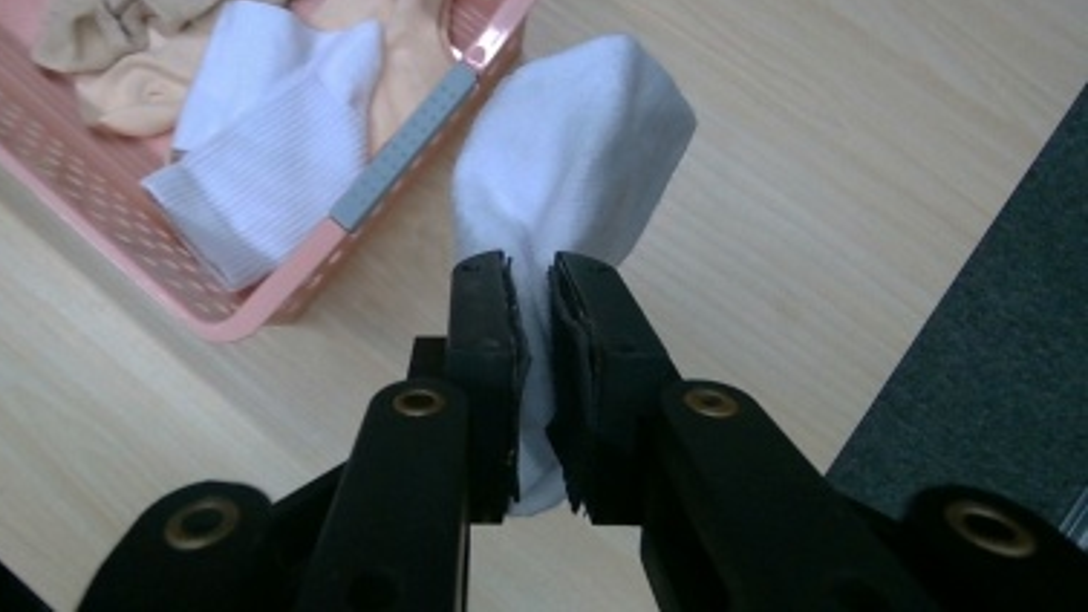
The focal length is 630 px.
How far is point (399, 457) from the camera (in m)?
0.06
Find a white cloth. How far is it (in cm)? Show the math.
Pixel: (269, 134)
Opposite edges: (210, 266), (318, 32)
Span in pixels = √((318 − 210)² + (266 − 32)²) = 258 px
Real span ≈ 13.2 cm
Distance from the camera = focal length × real span / span in pixels = 630 × 13.2 / 258 = 32.2 cm
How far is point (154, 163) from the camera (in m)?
0.33
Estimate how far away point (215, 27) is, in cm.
32.7
